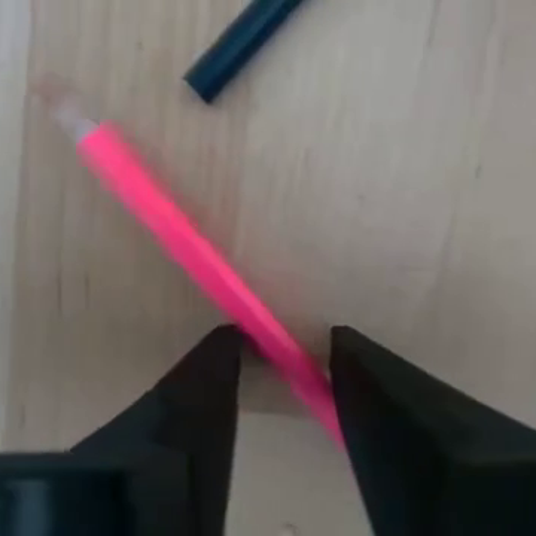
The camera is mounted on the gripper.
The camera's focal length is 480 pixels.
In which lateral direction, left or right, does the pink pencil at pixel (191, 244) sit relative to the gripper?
Easy: left.
